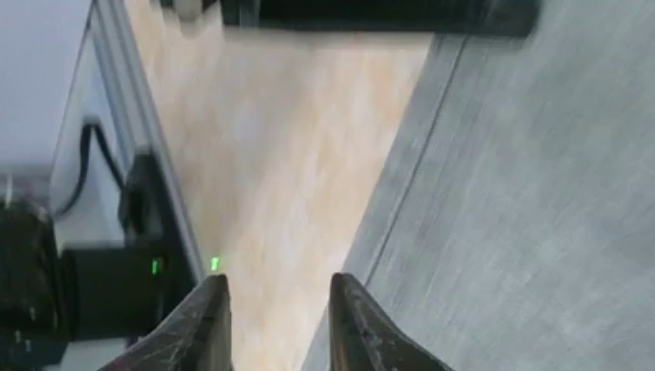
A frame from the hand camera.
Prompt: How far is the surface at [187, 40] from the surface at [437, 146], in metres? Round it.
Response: 0.25

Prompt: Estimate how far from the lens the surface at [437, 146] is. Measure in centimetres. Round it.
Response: 25

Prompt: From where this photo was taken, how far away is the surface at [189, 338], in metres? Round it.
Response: 0.10

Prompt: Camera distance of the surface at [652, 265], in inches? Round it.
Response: 7

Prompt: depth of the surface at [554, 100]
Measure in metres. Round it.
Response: 0.20

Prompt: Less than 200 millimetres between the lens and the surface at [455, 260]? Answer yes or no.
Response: No

